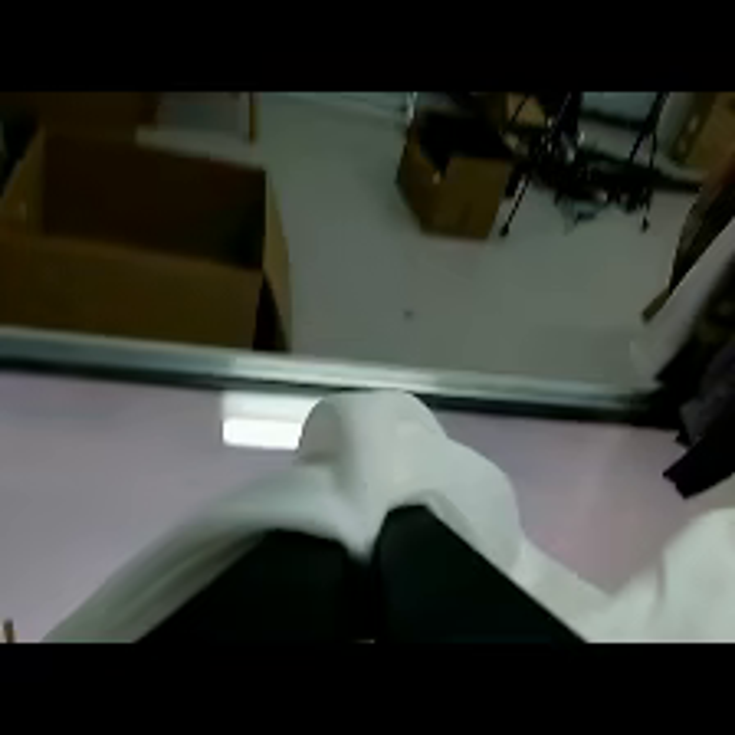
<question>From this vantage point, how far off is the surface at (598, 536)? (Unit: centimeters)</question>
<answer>I'd estimate 104.7 centimeters.</answer>
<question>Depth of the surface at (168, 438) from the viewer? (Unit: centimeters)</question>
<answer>Close to 102.5 centimeters.</answer>
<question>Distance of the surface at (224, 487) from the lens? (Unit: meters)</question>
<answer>Approximately 0.978 meters.</answer>
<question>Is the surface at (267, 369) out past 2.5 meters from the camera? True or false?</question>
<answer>False</answer>
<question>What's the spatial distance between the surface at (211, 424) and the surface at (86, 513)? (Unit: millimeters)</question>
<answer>They're about 218 millimeters apart.</answer>
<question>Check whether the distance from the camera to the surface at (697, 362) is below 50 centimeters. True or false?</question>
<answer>False</answer>
